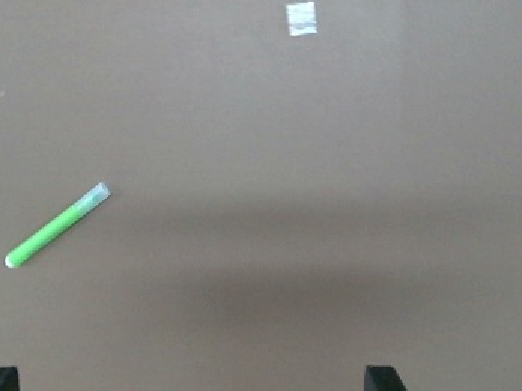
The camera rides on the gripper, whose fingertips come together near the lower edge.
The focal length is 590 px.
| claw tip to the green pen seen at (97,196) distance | 43.0 cm |
